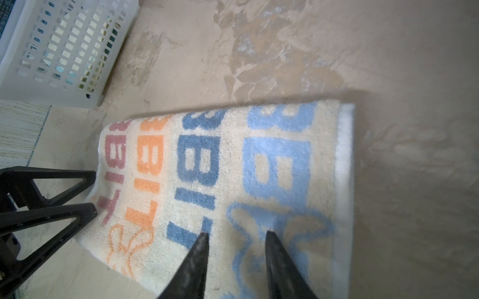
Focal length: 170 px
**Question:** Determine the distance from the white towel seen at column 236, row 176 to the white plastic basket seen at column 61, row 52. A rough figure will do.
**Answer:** Close to 11 inches.

